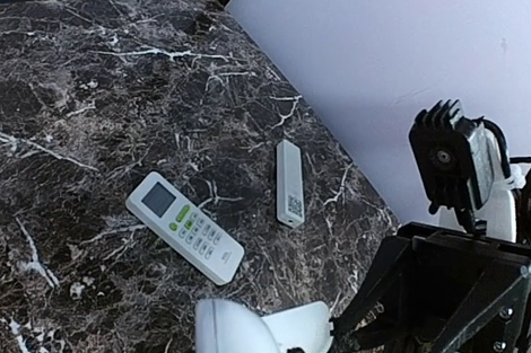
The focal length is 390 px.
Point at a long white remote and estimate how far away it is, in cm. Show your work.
Position in the image: (158, 204)
Edge pixels: (138, 186), (234, 271)
Size in pixels = √((234 - 138)² + (271 - 186)²) = 128 px
Actual size ≈ 13.6 cm
Depth = focal length · actual size / size in pixels = 390 · 13.6 / 128 = 41.4 cm
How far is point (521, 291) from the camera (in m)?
0.145
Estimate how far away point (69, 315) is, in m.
0.287
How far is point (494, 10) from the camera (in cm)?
59.3
